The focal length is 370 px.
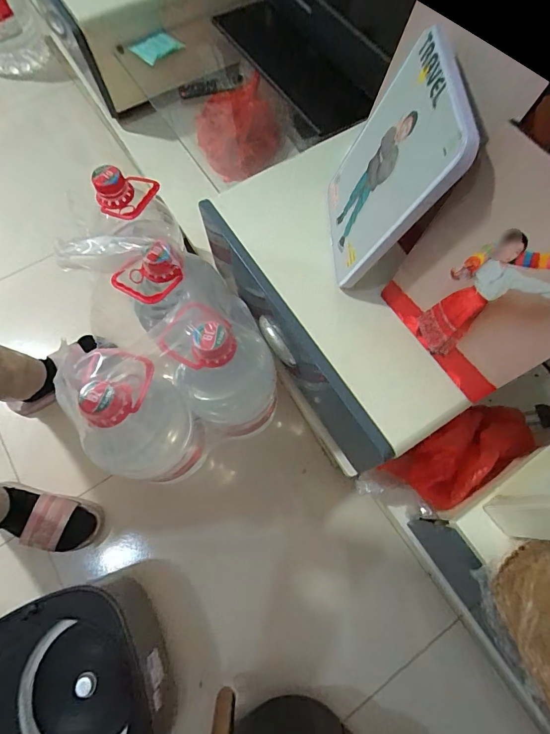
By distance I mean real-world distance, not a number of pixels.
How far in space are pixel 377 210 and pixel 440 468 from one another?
403mm

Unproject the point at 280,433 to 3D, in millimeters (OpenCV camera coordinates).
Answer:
(11, 146, 819)

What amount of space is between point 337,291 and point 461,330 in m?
0.176

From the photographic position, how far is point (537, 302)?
0.375 m

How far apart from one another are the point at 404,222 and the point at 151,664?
720mm

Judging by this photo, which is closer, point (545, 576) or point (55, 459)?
point (545, 576)

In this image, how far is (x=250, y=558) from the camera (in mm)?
752

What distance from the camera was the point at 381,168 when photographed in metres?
0.462

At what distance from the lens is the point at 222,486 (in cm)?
78.9

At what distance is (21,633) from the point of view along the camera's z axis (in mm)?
550

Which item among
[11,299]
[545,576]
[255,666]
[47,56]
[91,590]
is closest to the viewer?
[545,576]

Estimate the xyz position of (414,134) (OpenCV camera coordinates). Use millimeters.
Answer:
(154, -257, 411)

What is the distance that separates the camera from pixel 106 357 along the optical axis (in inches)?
19.91

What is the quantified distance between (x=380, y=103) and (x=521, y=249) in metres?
0.275

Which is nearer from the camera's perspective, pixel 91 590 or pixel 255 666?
pixel 91 590

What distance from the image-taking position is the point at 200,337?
19.56 inches

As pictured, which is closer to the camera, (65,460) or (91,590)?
(91,590)

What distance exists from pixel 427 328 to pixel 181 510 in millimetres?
602

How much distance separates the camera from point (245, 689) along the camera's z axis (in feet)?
2.167

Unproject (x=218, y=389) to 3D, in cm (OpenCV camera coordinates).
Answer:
(-9.1, 3.6, 59.9)

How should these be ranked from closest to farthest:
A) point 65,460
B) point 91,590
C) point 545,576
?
point 545,576 → point 91,590 → point 65,460

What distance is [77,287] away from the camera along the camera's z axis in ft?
3.286

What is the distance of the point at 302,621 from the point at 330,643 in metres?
0.060
